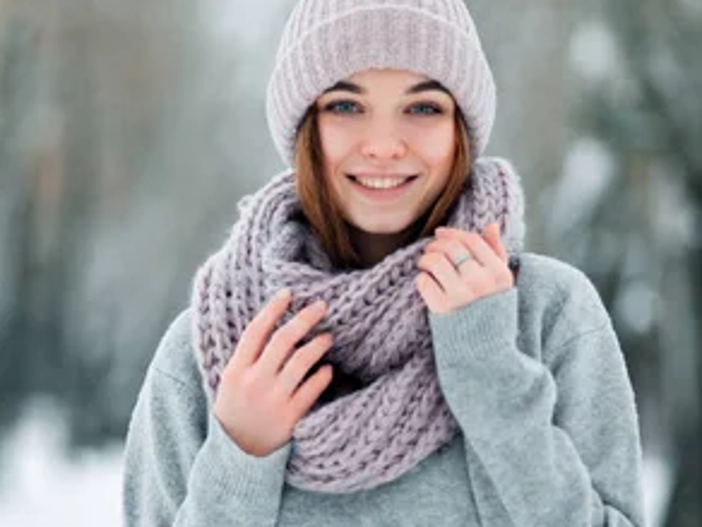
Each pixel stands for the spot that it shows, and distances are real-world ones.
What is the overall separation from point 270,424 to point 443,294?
0.78 feet

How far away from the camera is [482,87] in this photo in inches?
83.9

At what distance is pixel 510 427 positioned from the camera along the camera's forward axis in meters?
1.91

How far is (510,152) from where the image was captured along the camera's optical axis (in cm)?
2311

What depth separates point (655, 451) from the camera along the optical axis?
40.8m

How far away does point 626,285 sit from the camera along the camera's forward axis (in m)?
27.3

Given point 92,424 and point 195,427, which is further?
point 92,424

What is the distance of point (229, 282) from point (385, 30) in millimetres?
342

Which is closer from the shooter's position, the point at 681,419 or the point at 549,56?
the point at 681,419

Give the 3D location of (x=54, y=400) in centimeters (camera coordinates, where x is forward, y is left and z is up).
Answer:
(3292, 548, -253)

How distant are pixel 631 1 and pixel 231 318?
13.0m

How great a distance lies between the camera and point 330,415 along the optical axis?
6.40ft

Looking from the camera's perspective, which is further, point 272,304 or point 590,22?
point 590,22

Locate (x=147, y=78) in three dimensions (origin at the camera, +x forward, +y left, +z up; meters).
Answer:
(26.31, 2.98, 2.72)

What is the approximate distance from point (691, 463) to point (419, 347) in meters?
14.1

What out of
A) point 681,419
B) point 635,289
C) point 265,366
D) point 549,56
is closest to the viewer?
point 265,366

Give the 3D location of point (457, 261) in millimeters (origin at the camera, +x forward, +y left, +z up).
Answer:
(1956, -117, 3)

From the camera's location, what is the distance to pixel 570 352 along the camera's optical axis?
2.07 m

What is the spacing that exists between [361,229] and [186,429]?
32cm

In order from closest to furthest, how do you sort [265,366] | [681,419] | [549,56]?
1. [265,366]
2. [681,419]
3. [549,56]

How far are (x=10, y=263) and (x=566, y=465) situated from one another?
19.9m

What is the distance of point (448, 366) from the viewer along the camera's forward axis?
6.34 ft

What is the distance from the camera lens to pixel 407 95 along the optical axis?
6.85 feet
